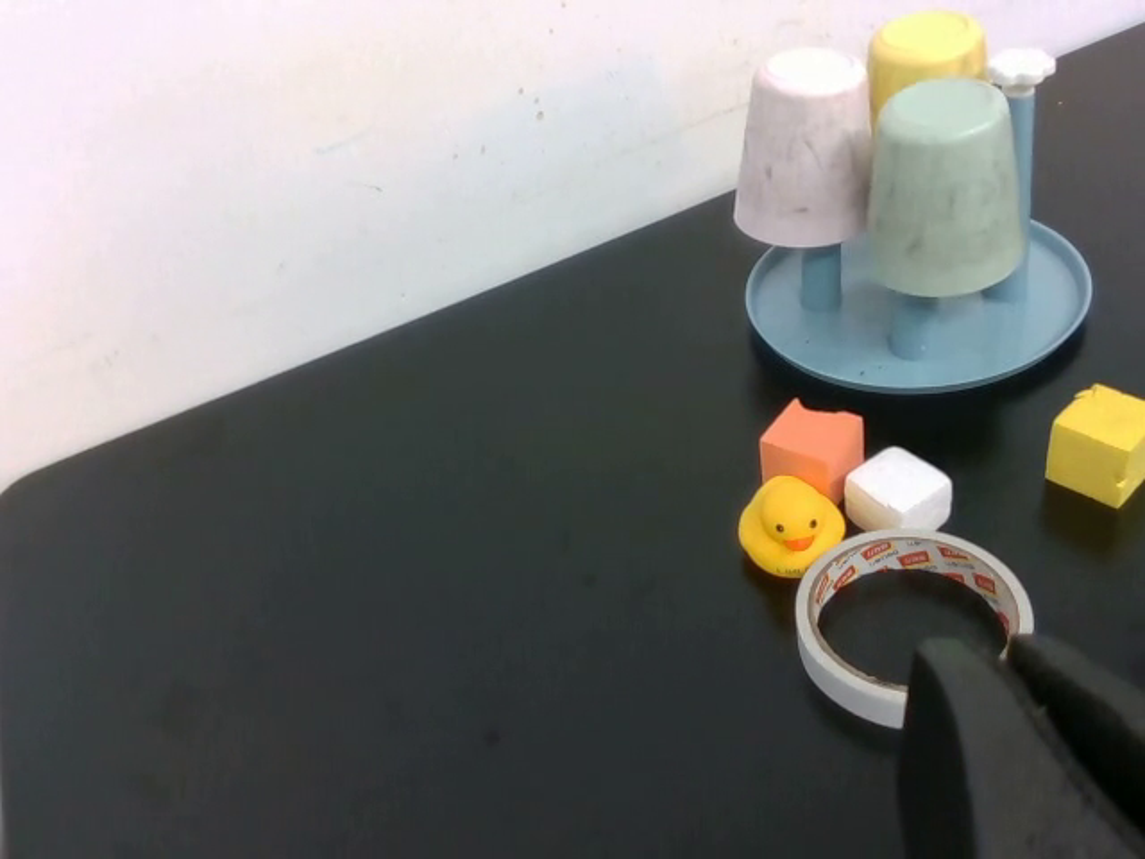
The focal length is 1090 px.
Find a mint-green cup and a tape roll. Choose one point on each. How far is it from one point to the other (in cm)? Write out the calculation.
Mint-green cup: at (943, 219), depth ≈ 52.6 cm
Tape roll: at (936, 553), depth ≈ 49.7 cm
Offset across the image ≈ 15.8 cm
Depth offset = 52.6 − 49.7 = 2.9 cm
Total distance = √(offset across the image² + depth offset²) = √(15.8² + 2.9²) = 16.1 cm
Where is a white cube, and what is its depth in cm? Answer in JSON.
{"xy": [897, 491], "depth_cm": 50.7}
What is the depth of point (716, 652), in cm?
48.6
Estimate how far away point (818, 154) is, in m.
0.56
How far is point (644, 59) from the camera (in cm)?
74.0
